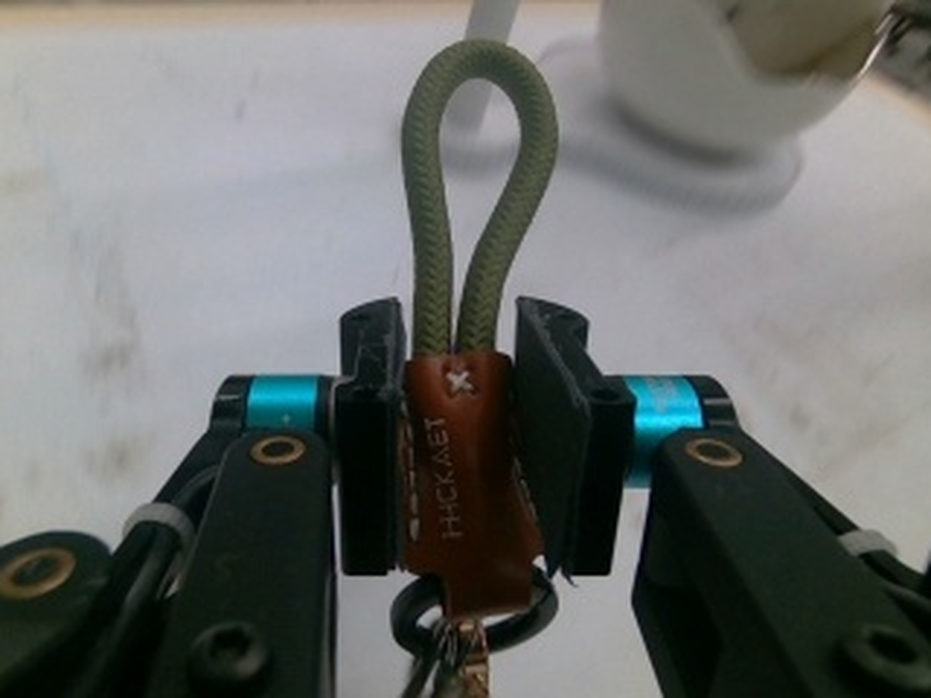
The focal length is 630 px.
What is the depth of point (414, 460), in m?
0.099
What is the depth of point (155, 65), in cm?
32.4
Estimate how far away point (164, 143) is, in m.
0.283
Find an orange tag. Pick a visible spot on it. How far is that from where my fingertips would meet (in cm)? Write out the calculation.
Where the fingertips would meet: at (455, 390), depth ~ 11.4 cm
Orange tag: at (472, 530), depth ~ 9.5 cm
Forward = object depth - fingertip depth = 9.5 - 11.4 = -1.9 cm
Right of the fingertips ~ 0.1 cm
Down from the fingertips ~ 2.0 cm
Distance = sqrt(forward**2 + right**2 + down**2) = sqrt((-1.9)**2 + 0.1**2 + 2.0**2) = 2.8 cm
